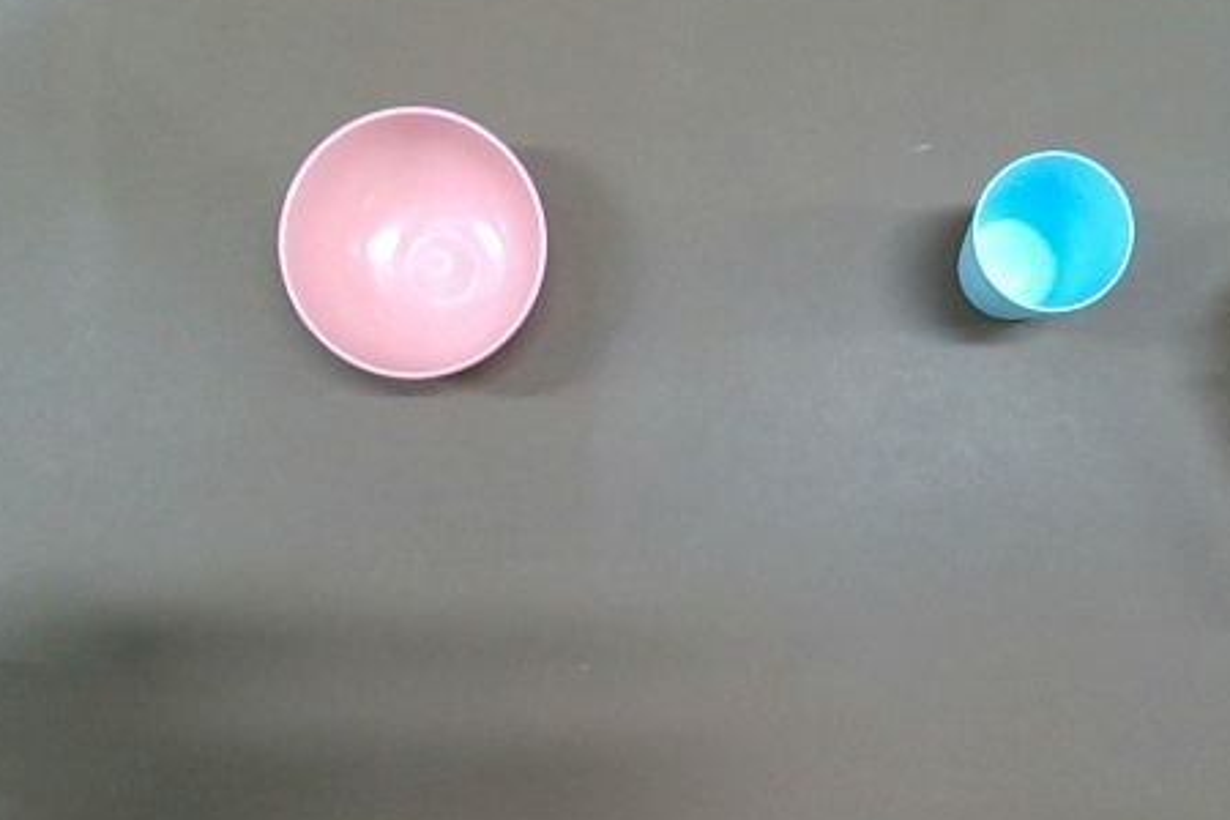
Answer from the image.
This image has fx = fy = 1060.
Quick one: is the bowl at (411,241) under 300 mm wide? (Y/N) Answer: Y
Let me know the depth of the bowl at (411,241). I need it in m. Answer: around 0.57 m
